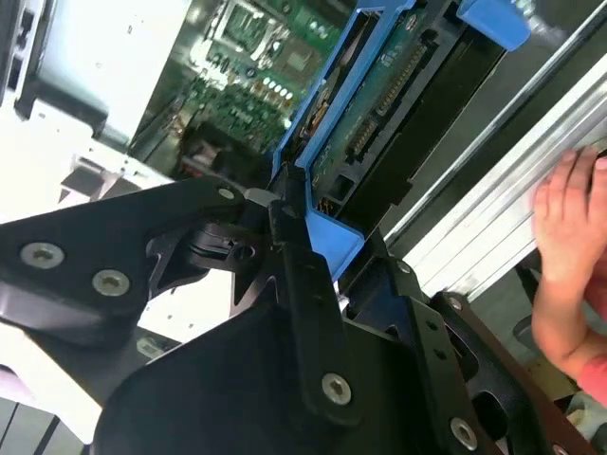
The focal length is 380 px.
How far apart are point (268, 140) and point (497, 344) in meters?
0.385

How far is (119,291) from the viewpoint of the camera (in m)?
0.066

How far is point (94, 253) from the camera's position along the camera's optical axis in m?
0.070

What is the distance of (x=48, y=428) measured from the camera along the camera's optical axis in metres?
1.150

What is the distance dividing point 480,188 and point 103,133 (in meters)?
0.461

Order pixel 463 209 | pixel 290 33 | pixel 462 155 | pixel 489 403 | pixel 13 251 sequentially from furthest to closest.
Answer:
1. pixel 463 209
2. pixel 290 33
3. pixel 462 155
4. pixel 489 403
5. pixel 13 251

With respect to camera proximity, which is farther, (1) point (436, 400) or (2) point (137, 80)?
(2) point (137, 80)

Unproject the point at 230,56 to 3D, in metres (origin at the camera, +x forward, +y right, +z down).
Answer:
(0.401, -0.076, -0.182)

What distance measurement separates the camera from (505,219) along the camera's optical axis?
0.545 metres

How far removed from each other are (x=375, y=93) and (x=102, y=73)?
0.796ft

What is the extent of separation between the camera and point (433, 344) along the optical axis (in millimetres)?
86

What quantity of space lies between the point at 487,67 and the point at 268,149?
0.368 m

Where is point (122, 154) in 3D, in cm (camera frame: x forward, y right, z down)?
(30.2, -14.4, -5.7)

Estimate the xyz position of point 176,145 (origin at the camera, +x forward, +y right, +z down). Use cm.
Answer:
(38.8, -12.9, -8.3)

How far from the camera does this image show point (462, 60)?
10.7 centimetres

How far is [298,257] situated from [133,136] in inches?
10.48

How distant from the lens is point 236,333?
0.241ft

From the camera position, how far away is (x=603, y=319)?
2.220ft

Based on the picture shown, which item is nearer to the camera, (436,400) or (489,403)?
(436,400)

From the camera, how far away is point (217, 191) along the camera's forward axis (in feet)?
0.347

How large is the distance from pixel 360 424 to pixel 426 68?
9.7cm

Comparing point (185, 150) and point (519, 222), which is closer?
point (185, 150)

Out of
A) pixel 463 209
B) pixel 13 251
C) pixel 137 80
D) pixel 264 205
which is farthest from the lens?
pixel 463 209
